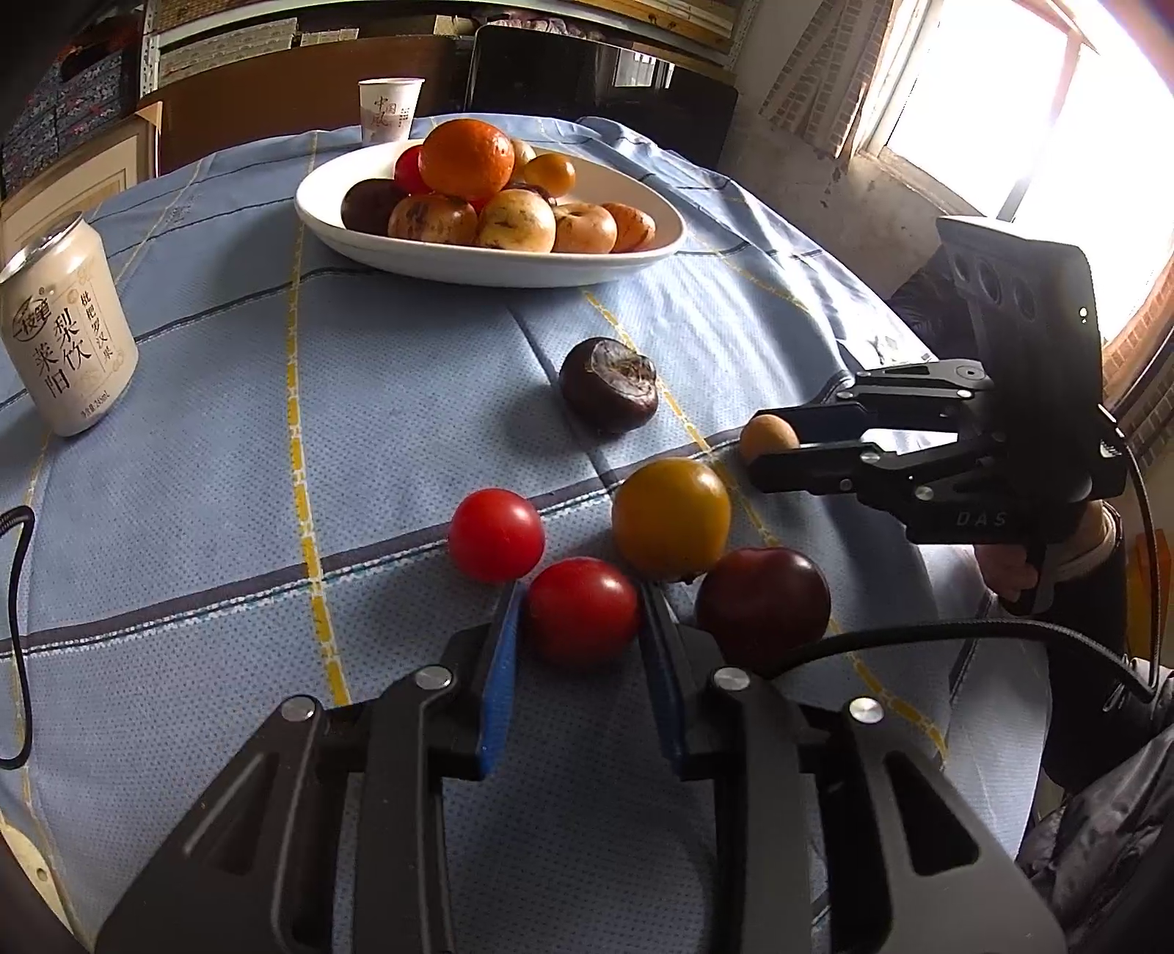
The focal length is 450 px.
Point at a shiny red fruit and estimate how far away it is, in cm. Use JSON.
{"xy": [495, 531], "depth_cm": 11.6}
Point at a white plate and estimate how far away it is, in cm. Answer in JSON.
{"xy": [596, 183], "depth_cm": 31.6}
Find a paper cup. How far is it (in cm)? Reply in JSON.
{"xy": [393, 124], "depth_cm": 33.5}
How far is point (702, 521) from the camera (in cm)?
12.4
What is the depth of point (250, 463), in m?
0.131
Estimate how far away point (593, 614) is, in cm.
10.5
